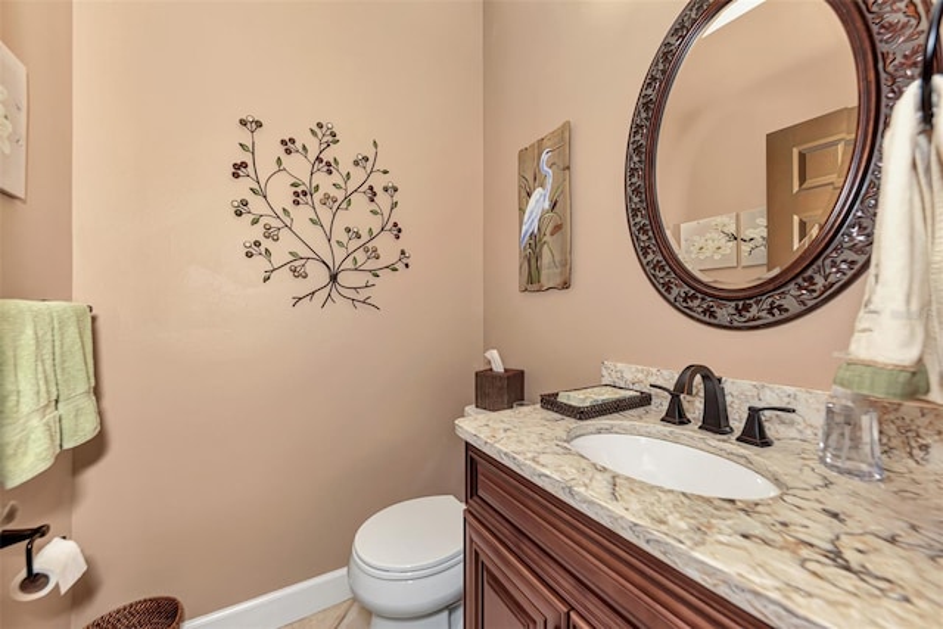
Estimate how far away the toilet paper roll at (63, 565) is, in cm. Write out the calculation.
Edges: (76, 541), (46, 573)
Real span ≈ 11.8 cm
Span in the image = √((76 - 46)² + (573 - 541)²) = 44 px
Focal length ≈ 370 px
Depth = focal length × real span / span in the image = 370 × 11.8 / 44 = 99.2 cm
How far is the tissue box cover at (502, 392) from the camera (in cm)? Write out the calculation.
Edges: (474, 389), (525, 389)
Real span ≈ 22.4 cm
Span in the image = 525 - 474 = 51 px
Depth = focal length × real span / span in the image = 370 × 22.4 / 51 = 162.5 cm
